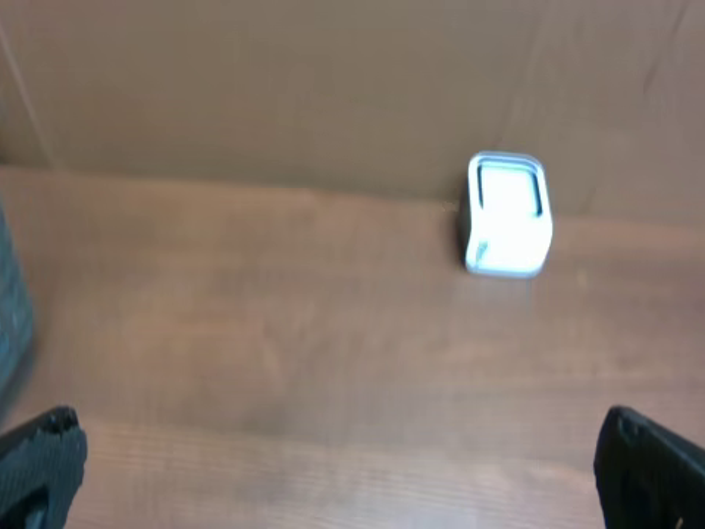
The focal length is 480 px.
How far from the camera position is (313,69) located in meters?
0.58

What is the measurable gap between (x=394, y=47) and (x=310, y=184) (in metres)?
0.22

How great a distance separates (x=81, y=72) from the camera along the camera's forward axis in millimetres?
601

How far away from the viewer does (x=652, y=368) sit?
48.9 centimetres

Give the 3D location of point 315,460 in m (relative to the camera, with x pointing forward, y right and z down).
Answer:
(0.382, -0.031, 0.158)

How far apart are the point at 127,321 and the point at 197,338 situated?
78 mm

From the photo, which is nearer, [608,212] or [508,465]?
[508,465]

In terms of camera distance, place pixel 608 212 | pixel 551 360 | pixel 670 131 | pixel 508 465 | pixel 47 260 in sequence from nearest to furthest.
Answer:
1. pixel 508 465
2. pixel 551 360
3. pixel 47 260
4. pixel 670 131
5. pixel 608 212

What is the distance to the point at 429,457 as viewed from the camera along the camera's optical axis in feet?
1.29

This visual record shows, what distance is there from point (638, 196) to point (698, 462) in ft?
2.26

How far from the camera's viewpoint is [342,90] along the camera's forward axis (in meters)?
0.59

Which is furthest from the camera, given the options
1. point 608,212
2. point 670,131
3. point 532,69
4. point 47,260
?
point 608,212

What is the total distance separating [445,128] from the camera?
24.29 inches

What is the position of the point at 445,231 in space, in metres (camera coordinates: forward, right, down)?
(0.622, 0.118, -0.042)

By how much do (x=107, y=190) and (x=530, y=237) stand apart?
54.2 cm

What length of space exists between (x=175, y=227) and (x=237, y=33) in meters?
0.24

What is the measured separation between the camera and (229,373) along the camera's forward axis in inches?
17.10

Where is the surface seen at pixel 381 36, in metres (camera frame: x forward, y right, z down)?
(0.545, 0.032, -0.260)

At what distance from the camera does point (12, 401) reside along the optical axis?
1.274 ft

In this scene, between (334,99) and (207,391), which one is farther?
(334,99)

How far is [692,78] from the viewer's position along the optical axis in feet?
1.84

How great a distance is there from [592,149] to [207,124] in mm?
502

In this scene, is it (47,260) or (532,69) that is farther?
(532,69)
